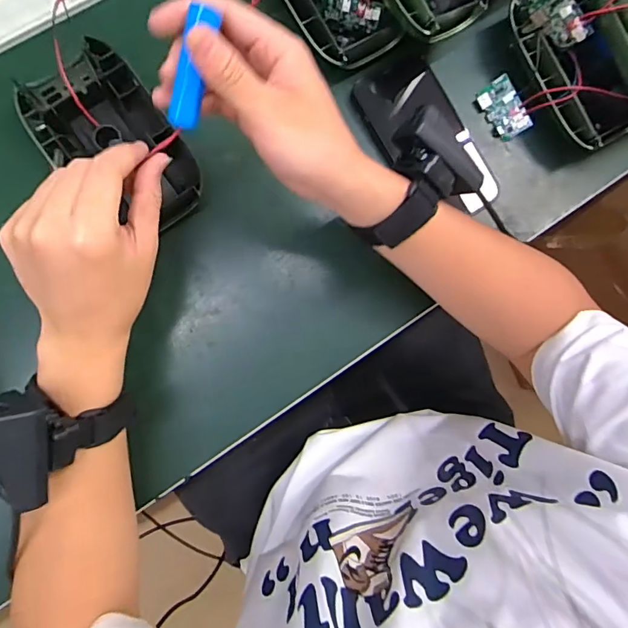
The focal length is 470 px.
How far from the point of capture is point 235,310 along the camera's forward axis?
0.421 metres

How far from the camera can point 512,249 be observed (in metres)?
0.371

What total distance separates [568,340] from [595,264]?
486mm

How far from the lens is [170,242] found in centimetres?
41.2

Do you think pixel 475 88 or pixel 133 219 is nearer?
pixel 133 219

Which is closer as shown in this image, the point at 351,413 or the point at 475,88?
the point at 475,88

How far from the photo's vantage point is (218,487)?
560 mm

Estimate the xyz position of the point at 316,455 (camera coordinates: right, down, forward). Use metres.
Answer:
(0.002, 0.153, 0.500)

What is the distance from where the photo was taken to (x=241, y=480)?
0.560 metres

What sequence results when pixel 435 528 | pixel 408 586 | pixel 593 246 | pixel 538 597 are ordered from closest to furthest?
1. pixel 538 597
2. pixel 408 586
3. pixel 435 528
4. pixel 593 246

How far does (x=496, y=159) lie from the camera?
45.4cm

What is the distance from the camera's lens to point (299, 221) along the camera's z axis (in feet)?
1.381

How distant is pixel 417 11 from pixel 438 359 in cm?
37.1

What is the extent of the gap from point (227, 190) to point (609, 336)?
1.087 feet

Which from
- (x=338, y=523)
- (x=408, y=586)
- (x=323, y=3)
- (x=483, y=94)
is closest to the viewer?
(x=408, y=586)

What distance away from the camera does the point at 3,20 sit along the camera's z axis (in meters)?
0.405

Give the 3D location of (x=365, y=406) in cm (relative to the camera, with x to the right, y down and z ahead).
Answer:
(6.5, 11.7, 59.0)

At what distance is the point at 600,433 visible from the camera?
31.9 cm

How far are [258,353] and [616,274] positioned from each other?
2.081 ft

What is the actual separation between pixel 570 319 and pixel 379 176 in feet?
0.669

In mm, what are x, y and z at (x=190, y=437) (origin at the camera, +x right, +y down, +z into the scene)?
(-108, 109, 410)

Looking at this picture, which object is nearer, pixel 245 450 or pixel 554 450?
pixel 554 450

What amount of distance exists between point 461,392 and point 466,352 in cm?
5.1
